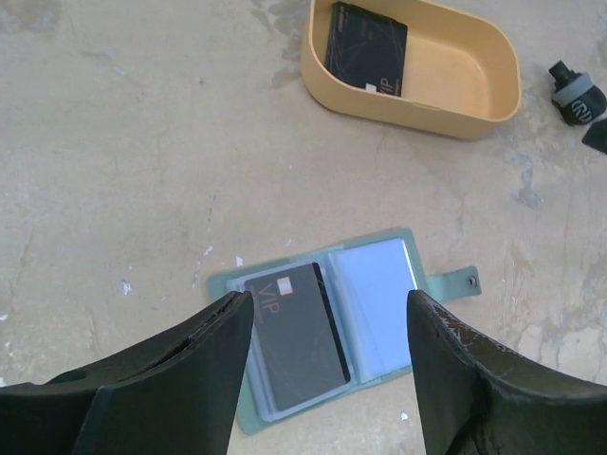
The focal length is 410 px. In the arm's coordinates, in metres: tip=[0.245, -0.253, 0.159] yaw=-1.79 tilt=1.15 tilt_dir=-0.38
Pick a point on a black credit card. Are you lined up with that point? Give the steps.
Black credit card: pixel (294, 321)
Spot straight below the gripper: (270, 322)
Gap right in the image: about 0.016 m
Gap up in the image: about 0.002 m
Image right, in the arm's axes = (cos(yaw), sin(yaw)) = (cos(-1.79), sin(-1.79)) = (-0.217, -0.976)
Image up, in the arm's axes = (-sin(yaw), cos(yaw)) = (0.976, -0.217)
Move = gap right * image right + gap up * image up = 0.016 * (-0.217, -0.976) + 0.002 * (0.976, -0.217) = (-0.002, -0.016) m
Goal = tip + move = (0.245, -0.253) + (-0.002, -0.016) = (0.243, -0.269) m
Length of the move = sqrt((-0.002)^2 + (-0.016)^2) = 0.016 m
Lined up (within 0.02 m)? 0.016 < 0.02, so yes
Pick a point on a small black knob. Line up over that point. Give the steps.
Small black knob: pixel (579, 99)
Spot straight below the gripper: (270, 322)
Gap right in the image: about 0.286 m
Gap up in the image: about 0.221 m
Image right, in the arm's axes = (cos(yaw), sin(yaw)) = (cos(-1.79), sin(-1.79)) = (-0.217, -0.976)
Image up, in the arm's axes = (-sin(yaw), cos(yaw)) = (0.976, -0.217)
Move = gap right * image right + gap up * image up = 0.286 * (-0.217, -0.976) + 0.221 * (0.976, -0.217) = (0.154, -0.327) m
Goal = tip + move = (0.245, -0.253) + (0.154, -0.327) = (0.399, -0.580) m
Length of the move = sqrt(0.154^2 + (-0.327)^2) = 0.361 m
Already lined up (within 0.02 m)? 0.361 >= 0.02, so no
